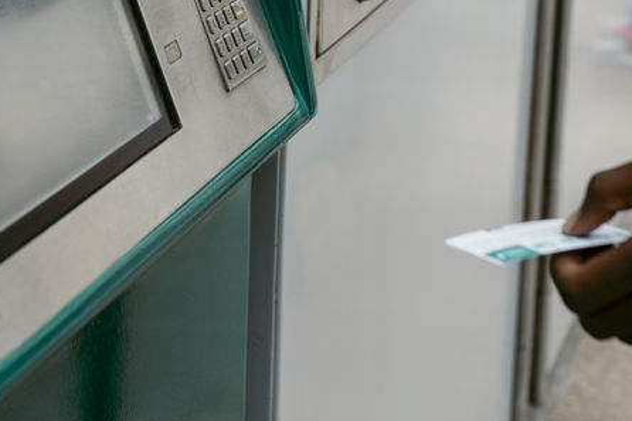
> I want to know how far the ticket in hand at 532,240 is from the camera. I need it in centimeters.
approximately 94.0 centimeters
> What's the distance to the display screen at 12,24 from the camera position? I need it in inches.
approximately 35.2 inches
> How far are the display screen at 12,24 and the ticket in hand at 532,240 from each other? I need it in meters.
approximately 0.254 meters
